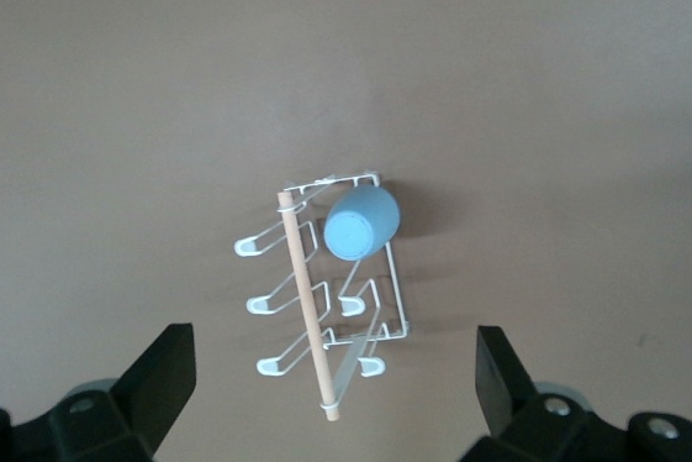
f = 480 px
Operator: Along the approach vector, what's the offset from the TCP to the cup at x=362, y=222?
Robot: roughly 12.5 inches
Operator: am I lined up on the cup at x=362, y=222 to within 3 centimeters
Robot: yep
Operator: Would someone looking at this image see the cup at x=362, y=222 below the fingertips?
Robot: nope
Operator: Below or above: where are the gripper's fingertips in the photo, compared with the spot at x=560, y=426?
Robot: above
